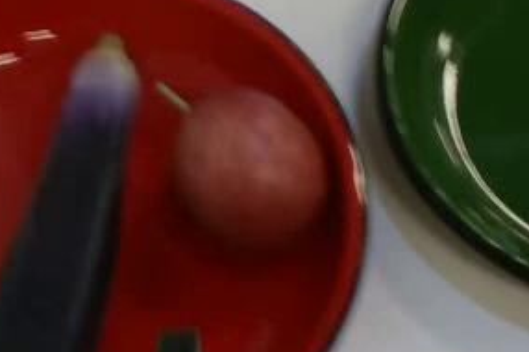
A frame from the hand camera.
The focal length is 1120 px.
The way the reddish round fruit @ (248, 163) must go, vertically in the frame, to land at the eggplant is down.
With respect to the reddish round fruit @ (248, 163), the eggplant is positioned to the left in the frame.
